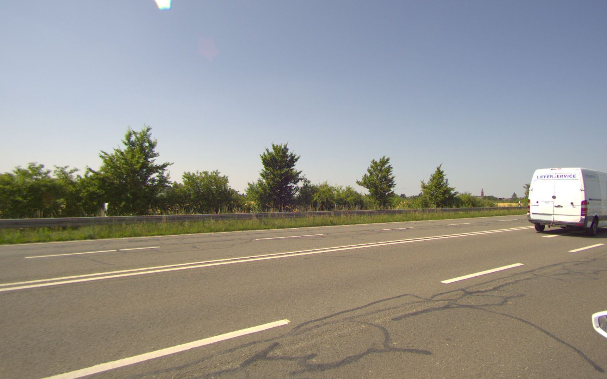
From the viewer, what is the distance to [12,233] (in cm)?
1064

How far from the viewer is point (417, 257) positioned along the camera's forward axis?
7.25 m

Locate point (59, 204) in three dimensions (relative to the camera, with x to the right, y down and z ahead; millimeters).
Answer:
(-12641, 613, 15949)

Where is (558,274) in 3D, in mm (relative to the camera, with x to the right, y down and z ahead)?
(4751, 1504, 5855)

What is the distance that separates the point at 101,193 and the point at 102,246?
9.15 m

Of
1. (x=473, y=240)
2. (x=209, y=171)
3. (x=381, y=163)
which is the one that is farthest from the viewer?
(x=381, y=163)

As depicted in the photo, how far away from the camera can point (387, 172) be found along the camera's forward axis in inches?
1131

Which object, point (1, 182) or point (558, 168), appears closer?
point (558, 168)

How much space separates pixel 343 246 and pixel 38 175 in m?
16.8

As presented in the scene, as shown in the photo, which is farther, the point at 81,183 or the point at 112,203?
the point at 112,203

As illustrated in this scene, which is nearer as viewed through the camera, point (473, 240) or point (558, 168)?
point (473, 240)

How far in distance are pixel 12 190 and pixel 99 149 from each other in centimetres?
403

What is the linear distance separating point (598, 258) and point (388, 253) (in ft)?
16.2

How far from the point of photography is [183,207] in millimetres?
19192

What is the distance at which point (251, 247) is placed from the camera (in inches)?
329

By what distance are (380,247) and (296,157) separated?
51.8 ft

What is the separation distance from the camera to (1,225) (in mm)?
10661

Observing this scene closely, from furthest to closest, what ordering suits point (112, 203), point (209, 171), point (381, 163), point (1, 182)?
point (381, 163)
point (209, 171)
point (112, 203)
point (1, 182)

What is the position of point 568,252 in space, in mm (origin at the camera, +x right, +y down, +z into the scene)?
(6854, 1534, 8117)

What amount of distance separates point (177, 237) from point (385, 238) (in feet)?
23.7

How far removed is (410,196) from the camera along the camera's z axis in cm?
3213

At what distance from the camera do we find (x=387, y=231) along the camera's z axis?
1271 cm

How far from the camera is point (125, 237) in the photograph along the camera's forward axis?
11.3 m
